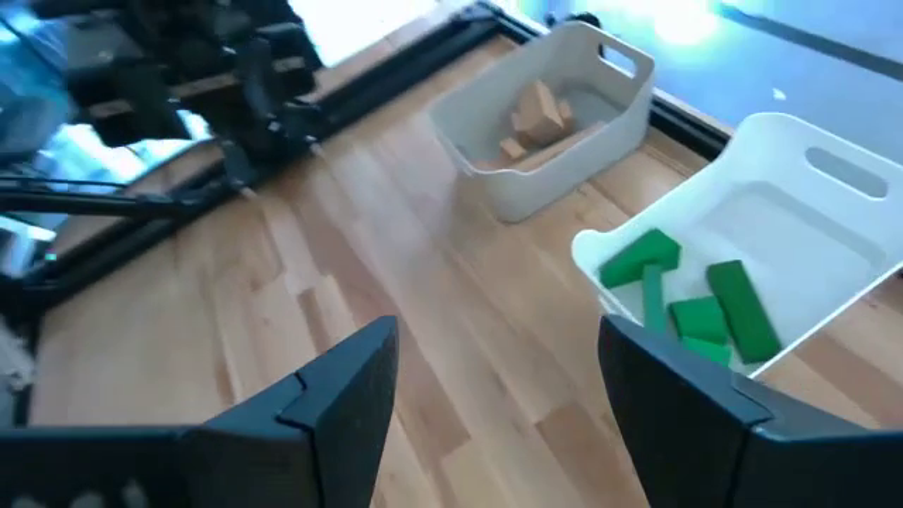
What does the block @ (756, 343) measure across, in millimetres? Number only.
27
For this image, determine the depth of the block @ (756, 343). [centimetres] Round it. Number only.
31
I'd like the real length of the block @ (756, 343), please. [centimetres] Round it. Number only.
8
